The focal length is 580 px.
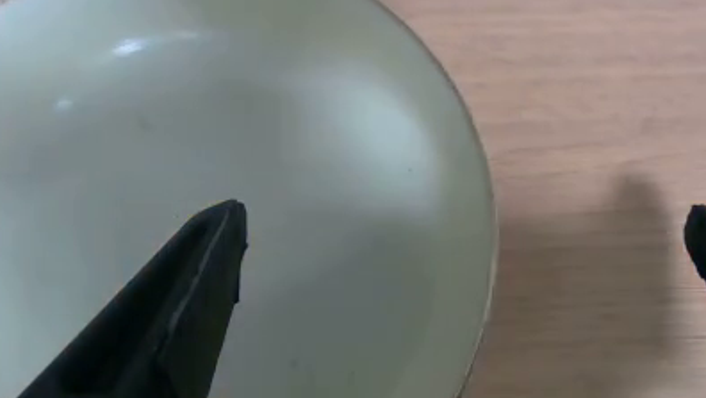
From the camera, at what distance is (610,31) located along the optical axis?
17.1cm

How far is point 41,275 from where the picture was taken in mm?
178

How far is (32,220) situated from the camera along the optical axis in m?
0.184

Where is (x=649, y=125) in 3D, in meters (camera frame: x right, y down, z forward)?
(0.084, -0.021, 0.156)

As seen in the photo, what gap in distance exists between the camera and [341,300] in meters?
0.155

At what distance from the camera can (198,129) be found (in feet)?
0.591

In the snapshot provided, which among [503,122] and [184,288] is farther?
[503,122]

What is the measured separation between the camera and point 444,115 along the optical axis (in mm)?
153

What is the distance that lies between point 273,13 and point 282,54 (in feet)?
0.037

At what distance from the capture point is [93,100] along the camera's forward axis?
18.9 centimetres

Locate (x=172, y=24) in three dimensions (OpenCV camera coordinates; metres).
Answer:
(-0.052, -0.051, 0.184)

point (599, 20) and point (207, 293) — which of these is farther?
point (599, 20)

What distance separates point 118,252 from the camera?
172 mm

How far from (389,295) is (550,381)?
0.046m

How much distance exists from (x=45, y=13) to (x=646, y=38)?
178 mm

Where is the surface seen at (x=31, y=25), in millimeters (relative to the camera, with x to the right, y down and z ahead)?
(-93, -50, 188)

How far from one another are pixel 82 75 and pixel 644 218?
0.168 metres

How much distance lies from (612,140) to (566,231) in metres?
0.031

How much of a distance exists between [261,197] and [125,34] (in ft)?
0.216

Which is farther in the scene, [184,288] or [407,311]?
[407,311]

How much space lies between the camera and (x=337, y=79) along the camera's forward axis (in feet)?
0.555
